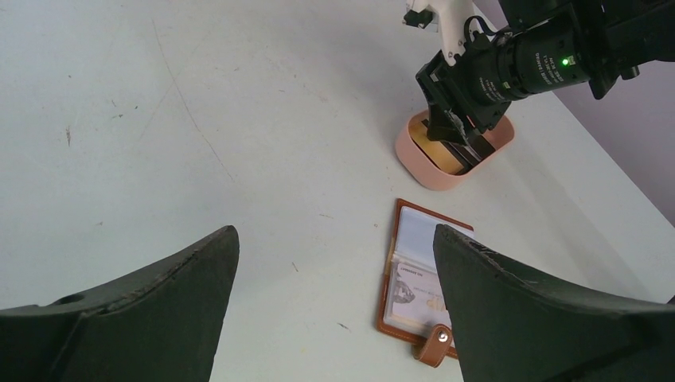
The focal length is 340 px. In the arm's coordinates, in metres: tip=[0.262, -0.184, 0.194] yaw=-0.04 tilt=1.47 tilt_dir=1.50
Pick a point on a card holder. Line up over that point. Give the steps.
Card holder: pixel (425, 344)
Spot straight below the gripper: (271, 324)
Offset right in the picture ≈ 0.141 m
Offset up in the picture ≈ -0.012 m
Picture right, in the arm's axes = (cos(yaw), sin(yaw)) = (cos(-0.04), sin(-0.04)) = (0.999, -0.040)
Picture up, in the arm's axes = (-sin(yaw), cos(yaw)) = (0.040, 0.999)
Move = offset right × picture right + offset up × picture up = 0.141 × (0.999, -0.040) + (-0.012) × (0.040, 0.999) = (0.140, -0.018) m
Target = tip + move = (0.262, -0.184) + (0.140, -0.018) = (0.402, -0.202) m
Distance to move = √(0.140² + (-0.018)²) = 0.141 m
Lined up before moving (within 0.02 m)? 0.141 ≥ 0.02, so no
